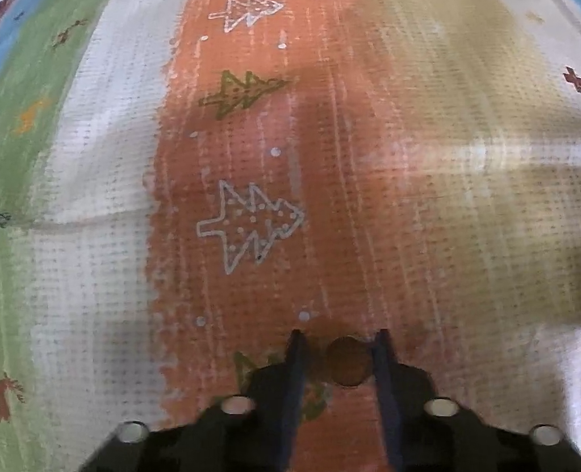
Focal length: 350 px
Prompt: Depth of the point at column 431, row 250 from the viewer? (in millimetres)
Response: 124mm

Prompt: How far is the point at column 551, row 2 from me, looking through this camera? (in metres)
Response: 0.173m

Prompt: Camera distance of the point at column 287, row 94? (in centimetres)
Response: 15.0cm

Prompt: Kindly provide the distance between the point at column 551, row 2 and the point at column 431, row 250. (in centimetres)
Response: 25.3cm

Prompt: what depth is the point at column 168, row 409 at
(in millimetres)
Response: 111mm

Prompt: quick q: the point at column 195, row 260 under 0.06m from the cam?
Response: no

